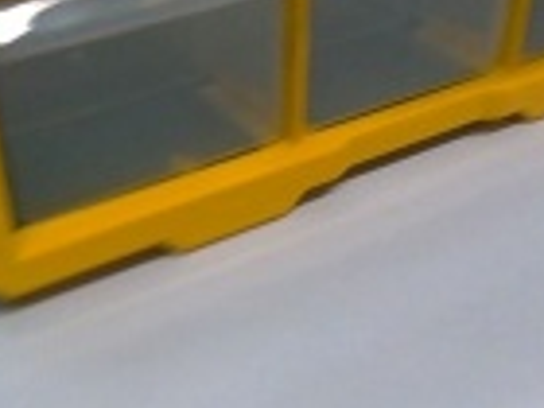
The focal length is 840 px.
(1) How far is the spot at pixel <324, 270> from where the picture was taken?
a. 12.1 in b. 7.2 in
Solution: a
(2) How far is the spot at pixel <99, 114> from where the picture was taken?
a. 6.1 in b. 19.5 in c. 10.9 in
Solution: c
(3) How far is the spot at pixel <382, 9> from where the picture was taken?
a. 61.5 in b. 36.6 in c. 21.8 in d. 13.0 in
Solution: d
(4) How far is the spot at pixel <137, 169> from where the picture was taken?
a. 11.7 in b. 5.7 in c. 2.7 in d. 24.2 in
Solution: a
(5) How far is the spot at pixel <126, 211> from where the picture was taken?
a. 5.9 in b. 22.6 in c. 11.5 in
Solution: c
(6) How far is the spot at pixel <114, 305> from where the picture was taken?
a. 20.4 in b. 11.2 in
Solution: b
